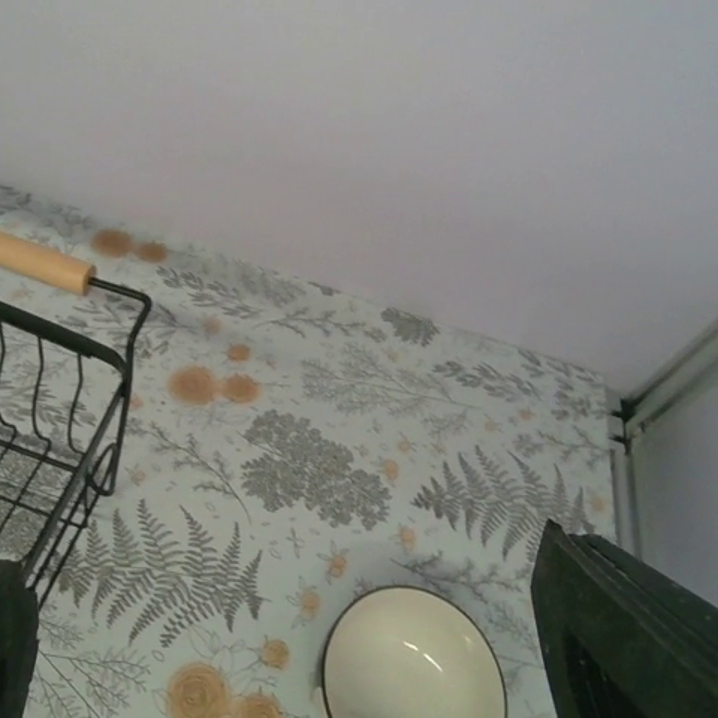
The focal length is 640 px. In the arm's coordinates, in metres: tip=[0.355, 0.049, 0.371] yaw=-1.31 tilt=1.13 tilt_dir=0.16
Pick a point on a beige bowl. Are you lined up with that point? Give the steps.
Beige bowl: at (409, 666)
Going straight down, the gripper lands: below the picture
Offset right in the picture ≈ 0.153 m
Offset up in the picture ≈ 0.077 m
Picture right, in the arm's axes = (cos(yaw), sin(yaw)) = (cos(-1.31), sin(-1.31)) = (0.258, -0.966)
Picture up, in the arm's axes = (-sin(yaw), cos(yaw)) = (0.966, 0.258)
Move = offset right × picture right + offset up × picture up = 0.153 × (0.258, -0.966) + 0.077 × (0.966, 0.258) = (0.114, -0.128) m
Goal = tip + move = (0.355, 0.049) + (0.114, -0.128) = (0.469, -0.079) m
Length of the move = √(0.114² + (-0.128)²) = 0.171 m
Lined up (within 0.02 m)? 0.171 ≥ 0.02, so no
